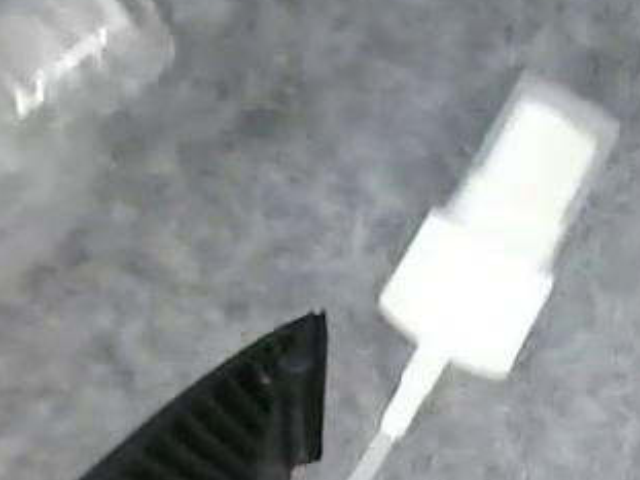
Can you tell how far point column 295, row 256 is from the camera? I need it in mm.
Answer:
Point column 295, row 256 sits 181 millimetres from the camera.
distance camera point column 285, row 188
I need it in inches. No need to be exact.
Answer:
Point column 285, row 188 is at a depth of 7 inches.
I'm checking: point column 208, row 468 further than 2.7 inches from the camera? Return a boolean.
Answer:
True
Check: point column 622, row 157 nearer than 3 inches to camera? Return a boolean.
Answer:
False
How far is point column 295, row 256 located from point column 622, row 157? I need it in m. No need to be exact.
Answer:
distance from point column 295, row 256 to point column 622, row 157 is roughly 0.06 metres
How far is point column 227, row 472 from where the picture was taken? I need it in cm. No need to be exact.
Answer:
From where the picture was taken, point column 227, row 472 is about 10 centimetres away.
